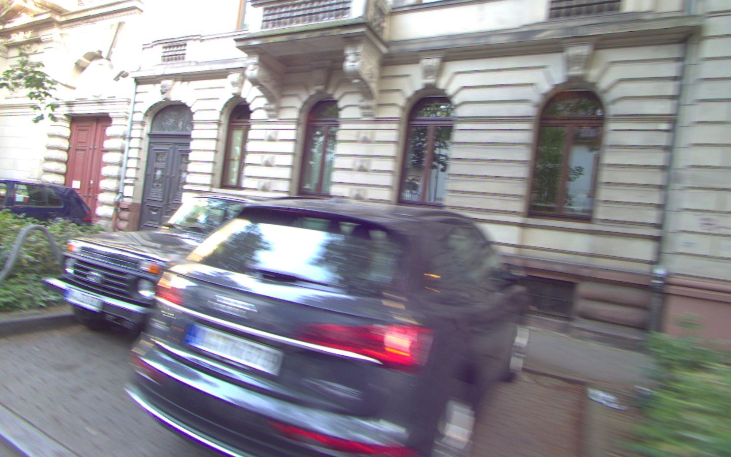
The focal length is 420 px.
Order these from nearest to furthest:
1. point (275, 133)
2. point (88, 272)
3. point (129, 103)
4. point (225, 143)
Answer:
point (88, 272)
point (275, 133)
point (225, 143)
point (129, 103)

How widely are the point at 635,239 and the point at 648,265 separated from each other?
0.42 m

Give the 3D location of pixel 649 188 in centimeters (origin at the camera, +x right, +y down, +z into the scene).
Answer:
(439, -58, 670)

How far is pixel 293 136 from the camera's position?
9.76 meters

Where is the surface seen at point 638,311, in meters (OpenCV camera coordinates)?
(4.15, 1.21, 6.55)

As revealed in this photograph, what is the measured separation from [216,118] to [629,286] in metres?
9.73

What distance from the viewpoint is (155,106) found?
12.3m

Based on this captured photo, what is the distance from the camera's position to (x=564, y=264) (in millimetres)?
7093

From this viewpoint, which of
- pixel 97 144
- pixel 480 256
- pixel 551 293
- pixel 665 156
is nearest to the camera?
pixel 480 256

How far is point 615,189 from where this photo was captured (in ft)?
22.6

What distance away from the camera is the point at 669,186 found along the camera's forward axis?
656cm

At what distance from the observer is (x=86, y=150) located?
14.1m

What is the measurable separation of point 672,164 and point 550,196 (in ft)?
20.6

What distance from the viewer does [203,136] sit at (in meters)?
11.1

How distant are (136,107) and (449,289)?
42.4ft

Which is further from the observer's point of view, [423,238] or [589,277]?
[589,277]

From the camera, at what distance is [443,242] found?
2608mm

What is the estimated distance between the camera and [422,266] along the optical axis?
2161 mm

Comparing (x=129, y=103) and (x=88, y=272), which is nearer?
(x=88, y=272)

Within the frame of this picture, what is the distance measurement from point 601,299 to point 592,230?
3.55 ft

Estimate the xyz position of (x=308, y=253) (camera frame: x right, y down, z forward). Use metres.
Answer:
(-0.29, 0.12, 2.14)

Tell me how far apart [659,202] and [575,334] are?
2308 millimetres

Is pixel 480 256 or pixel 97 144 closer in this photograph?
pixel 480 256
